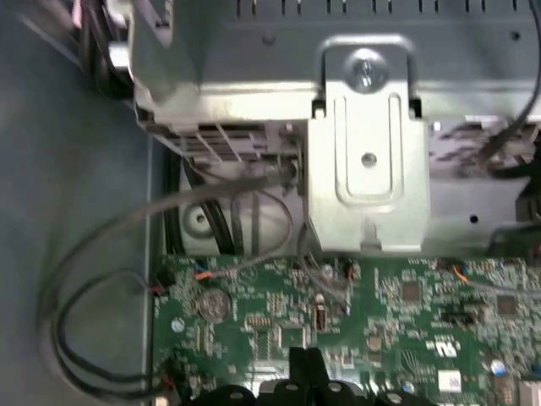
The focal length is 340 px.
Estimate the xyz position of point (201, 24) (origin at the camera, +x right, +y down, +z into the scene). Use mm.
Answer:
(-29, -76, 138)

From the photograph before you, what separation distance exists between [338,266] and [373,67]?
0.118 m

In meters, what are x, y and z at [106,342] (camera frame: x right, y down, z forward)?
(-0.079, 0.065, 0.159)

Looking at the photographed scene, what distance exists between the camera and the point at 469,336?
204mm

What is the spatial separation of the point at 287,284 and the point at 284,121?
108 mm

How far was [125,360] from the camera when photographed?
0.584 feet

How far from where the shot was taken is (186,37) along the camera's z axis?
0.122 meters

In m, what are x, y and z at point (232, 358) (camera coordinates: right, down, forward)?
(-0.024, 0.094, 0.206)

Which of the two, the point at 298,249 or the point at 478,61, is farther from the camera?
the point at 298,249

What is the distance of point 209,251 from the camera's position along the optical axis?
224 mm

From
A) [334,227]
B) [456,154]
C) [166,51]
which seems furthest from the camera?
[456,154]

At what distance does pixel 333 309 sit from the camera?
0.206m

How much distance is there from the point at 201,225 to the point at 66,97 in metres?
0.114

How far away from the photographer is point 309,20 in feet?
0.453

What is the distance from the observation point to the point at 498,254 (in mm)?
220

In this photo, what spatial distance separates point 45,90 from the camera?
0.120 metres

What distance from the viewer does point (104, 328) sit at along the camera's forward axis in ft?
0.516

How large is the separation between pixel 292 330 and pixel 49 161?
158mm

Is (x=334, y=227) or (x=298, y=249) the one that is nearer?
(x=334, y=227)

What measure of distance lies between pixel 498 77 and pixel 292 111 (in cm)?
8.4

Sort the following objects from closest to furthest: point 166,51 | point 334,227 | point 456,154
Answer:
point 166,51, point 334,227, point 456,154

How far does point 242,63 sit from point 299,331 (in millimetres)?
156

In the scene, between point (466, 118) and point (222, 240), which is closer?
point (466, 118)
